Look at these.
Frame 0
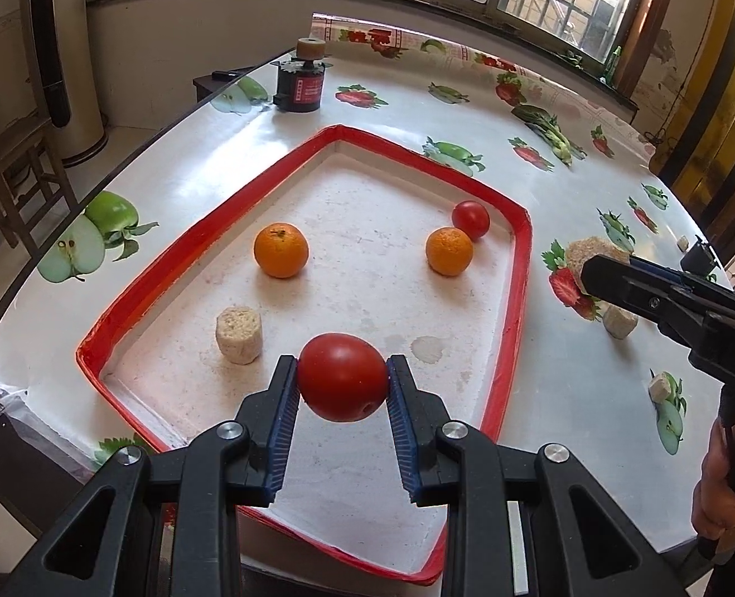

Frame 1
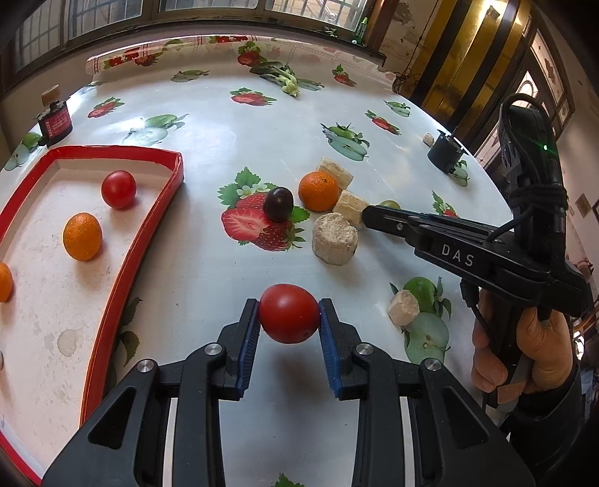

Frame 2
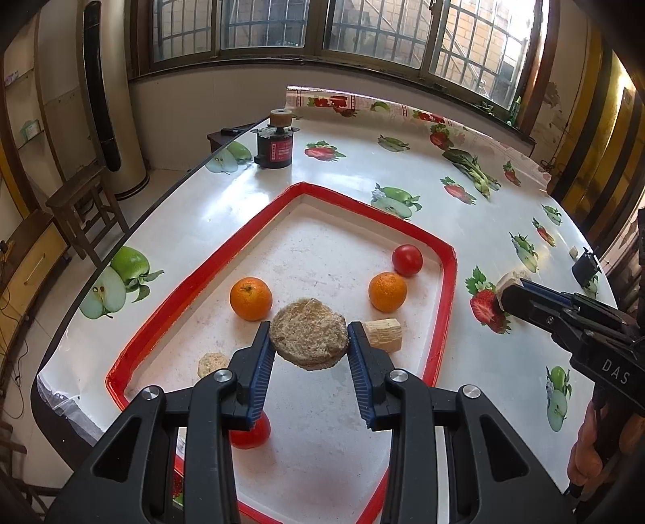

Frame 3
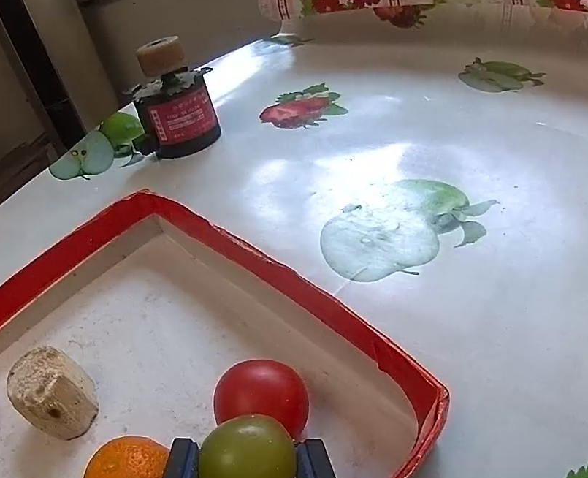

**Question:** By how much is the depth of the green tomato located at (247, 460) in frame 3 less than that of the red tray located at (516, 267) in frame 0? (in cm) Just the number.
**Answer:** 15.3

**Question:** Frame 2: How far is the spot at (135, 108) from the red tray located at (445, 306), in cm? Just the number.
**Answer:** 221.7

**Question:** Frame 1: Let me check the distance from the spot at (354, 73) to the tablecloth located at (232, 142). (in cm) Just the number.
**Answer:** 55.6

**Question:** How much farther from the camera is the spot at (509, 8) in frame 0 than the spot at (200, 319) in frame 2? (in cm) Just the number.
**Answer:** 80.1

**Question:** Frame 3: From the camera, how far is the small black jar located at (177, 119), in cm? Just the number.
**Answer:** 32.6

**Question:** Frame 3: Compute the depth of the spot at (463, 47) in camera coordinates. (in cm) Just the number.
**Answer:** 44.1

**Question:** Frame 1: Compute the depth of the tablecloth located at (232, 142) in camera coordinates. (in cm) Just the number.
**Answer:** 23.9

